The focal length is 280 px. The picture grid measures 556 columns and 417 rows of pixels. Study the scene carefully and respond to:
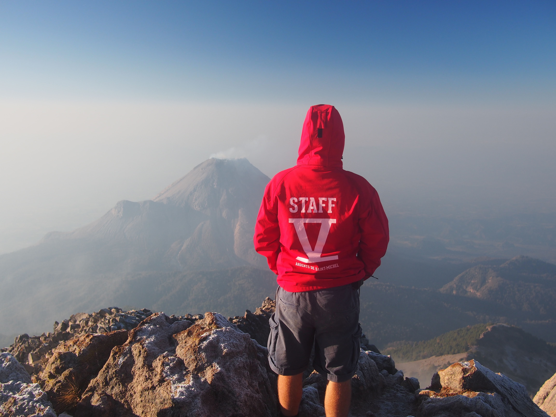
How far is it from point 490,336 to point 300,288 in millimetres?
93692

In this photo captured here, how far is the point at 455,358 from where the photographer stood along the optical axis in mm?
65375

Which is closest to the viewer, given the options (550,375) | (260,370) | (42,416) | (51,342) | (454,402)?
(42,416)

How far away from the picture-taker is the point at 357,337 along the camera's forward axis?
401 cm

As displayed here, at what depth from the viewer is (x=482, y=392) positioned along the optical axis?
600 cm

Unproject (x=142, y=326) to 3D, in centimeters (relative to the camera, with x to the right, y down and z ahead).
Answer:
(-242, 211, 507)

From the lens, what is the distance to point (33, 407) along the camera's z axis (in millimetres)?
3410

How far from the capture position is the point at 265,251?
4.33m

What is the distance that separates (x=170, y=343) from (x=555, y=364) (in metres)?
100

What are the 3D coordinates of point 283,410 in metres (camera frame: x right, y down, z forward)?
(0.08, 2.99, 4.21)

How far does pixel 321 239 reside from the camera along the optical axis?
3869 millimetres

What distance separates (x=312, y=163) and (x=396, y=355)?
92056 millimetres

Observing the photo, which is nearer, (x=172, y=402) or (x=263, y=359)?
(x=172, y=402)

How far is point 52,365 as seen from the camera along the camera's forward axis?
4703 millimetres

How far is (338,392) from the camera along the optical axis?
3938 mm

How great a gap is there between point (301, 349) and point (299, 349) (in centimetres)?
3

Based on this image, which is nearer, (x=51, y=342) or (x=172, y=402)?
(x=172, y=402)

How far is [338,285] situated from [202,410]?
232 cm

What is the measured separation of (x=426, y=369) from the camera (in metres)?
66.6

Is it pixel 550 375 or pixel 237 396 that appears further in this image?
pixel 550 375

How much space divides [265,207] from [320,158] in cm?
105

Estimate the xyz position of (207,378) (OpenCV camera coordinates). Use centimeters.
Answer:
(-97, 236, 394)

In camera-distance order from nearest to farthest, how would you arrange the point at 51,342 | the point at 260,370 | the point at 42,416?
the point at 42,416 → the point at 260,370 → the point at 51,342
